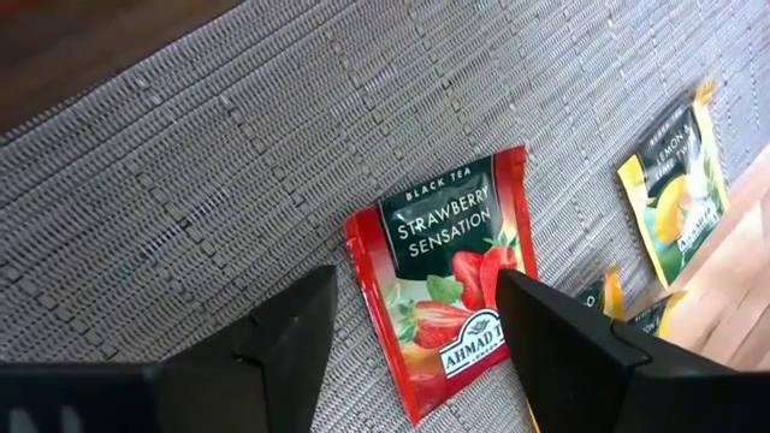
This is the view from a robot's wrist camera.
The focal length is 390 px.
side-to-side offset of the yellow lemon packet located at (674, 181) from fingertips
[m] 0.117 metres right
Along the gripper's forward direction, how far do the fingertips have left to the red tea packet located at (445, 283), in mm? around 12 millimetres
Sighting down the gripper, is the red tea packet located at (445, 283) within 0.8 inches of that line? yes
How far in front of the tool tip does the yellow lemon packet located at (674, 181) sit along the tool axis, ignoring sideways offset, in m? around 0.072 metres
